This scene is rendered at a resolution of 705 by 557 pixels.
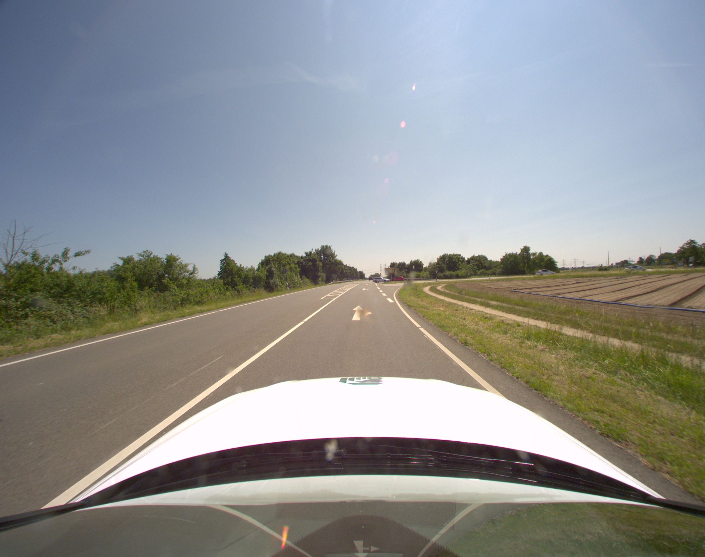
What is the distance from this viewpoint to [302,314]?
35.8 feet

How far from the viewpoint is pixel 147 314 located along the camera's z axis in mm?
12272

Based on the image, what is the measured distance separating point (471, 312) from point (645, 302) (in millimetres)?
9069

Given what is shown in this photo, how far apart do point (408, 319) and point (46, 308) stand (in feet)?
43.2

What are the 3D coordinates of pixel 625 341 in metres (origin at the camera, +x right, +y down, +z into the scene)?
(4.78, 1.14, 4.70)

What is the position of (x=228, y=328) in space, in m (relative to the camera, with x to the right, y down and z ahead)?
(-3.99, 1.56, 8.14)

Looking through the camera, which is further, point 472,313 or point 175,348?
point 472,313

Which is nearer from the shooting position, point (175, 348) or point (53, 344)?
point (175, 348)

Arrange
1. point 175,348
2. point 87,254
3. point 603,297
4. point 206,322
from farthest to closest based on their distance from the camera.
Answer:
point 603,297 > point 87,254 > point 206,322 > point 175,348

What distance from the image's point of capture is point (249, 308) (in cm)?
1362

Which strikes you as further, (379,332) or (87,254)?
(87,254)

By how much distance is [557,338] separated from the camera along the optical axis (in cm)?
590

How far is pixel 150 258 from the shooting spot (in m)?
25.1

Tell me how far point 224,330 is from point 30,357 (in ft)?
12.0

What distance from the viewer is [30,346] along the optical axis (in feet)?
21.3

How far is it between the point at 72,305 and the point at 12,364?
742 centimetres

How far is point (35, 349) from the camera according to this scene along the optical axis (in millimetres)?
6070

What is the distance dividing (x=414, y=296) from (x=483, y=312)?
366 inches

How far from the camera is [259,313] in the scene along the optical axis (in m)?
11.5

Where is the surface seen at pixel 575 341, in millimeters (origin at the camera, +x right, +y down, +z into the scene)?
(4535, 1324, 5487)

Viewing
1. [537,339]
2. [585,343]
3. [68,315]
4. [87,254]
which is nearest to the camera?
[585,343]

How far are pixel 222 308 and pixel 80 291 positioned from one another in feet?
18.2

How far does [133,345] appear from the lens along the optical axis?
20.2 feet
